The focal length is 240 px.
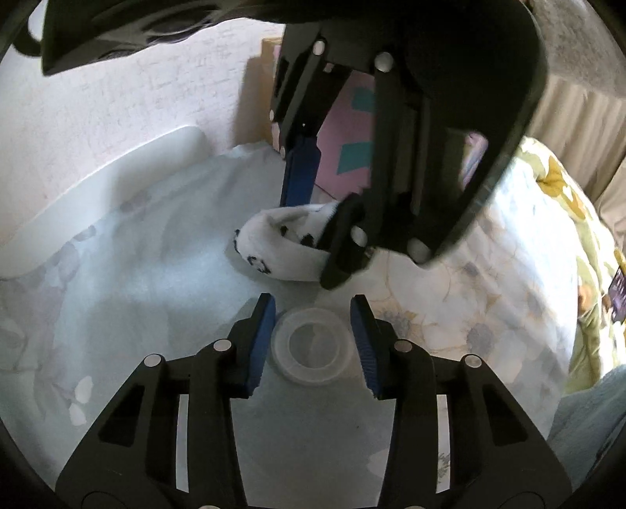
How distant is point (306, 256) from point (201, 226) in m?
0.097

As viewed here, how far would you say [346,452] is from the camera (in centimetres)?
10.2

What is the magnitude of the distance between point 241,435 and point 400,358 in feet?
0.324

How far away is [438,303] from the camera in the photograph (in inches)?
6.43

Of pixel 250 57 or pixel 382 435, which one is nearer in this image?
pixel 382 435

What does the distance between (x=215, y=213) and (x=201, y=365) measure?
0.138 meters

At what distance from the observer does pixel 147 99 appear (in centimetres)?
12.7

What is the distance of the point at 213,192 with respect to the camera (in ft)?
0.635

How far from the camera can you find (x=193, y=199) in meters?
0.188

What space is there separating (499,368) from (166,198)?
31.7 centimetres

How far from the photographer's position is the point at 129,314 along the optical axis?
13.0cm

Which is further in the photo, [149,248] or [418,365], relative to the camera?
[149,248]

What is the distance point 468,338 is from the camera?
0.481ft

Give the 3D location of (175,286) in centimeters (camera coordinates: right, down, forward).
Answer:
(-9.5, 2.4, 14.7)

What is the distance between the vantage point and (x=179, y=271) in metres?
0.153

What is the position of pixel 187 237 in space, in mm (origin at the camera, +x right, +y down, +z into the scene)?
(-96, -11, 168)

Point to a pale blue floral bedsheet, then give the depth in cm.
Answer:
(149, 274), 14.8 cm

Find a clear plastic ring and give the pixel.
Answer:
[311,345]

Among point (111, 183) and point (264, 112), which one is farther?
point (264, 112)
